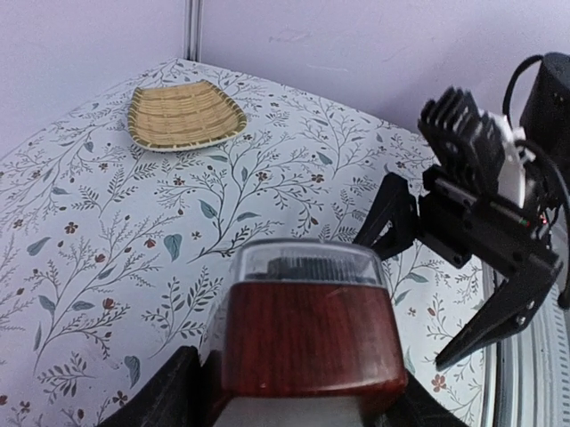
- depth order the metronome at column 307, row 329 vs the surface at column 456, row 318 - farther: surface at column 456, row 318
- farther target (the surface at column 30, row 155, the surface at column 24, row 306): surface at column 30, row 155
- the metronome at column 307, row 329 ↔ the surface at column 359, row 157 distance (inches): 16.9
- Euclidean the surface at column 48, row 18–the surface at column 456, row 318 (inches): 27.1
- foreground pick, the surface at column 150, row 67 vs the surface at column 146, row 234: surface at column 146, row 234
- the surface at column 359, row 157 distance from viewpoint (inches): 18.1
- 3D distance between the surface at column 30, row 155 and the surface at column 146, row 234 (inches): 10.5
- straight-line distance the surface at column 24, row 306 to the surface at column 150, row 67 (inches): 22.3
